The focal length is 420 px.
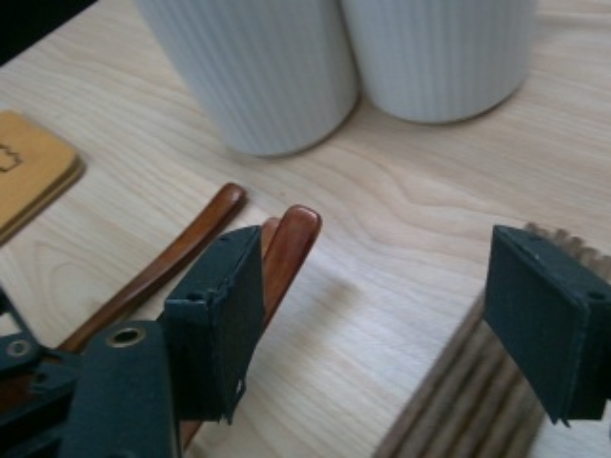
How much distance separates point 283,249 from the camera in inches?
5.61

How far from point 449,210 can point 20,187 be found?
0.261 metres

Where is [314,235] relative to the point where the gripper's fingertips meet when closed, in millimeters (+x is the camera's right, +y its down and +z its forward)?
(-15, -4, 34)

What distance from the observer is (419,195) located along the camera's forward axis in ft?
0.590

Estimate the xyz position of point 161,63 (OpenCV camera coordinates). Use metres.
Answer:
(-0.111, -0.129, 0.332)

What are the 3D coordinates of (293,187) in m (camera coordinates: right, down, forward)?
(-0.006, -0.020, 0.208)

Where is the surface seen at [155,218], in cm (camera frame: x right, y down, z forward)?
(-7.9, -0.6, 22.8)

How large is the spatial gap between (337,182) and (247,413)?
108 millimetres

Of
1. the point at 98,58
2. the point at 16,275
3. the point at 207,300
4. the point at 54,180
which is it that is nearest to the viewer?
the point at 207,300

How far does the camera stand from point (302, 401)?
0.479ft

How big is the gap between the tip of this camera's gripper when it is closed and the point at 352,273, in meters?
0.059

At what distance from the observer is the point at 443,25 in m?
0.155

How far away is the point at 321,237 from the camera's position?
7.27 inches

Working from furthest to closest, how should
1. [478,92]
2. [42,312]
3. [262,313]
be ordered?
1. [42,312]
2. [478,92]
3. [262,313]

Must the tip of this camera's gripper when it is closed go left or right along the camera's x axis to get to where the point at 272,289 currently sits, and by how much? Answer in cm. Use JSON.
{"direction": "left", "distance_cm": 2.9}

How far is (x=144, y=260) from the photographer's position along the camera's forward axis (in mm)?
212

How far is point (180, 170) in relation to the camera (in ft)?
0.806

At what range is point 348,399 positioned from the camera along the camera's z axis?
14.1cm

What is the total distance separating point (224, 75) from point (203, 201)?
0.070 metres

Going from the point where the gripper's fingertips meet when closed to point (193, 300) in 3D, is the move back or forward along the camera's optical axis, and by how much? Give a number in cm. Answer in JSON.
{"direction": "back", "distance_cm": 4.0}

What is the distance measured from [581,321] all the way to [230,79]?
16.1cm

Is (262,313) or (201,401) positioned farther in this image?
(262,313)

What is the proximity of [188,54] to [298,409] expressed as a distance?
5.81 inches

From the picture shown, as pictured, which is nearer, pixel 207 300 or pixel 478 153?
pixel 207 300

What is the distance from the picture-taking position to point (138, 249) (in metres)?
0.219

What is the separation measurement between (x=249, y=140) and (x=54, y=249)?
0.127 m

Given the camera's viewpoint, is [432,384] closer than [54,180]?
Yes
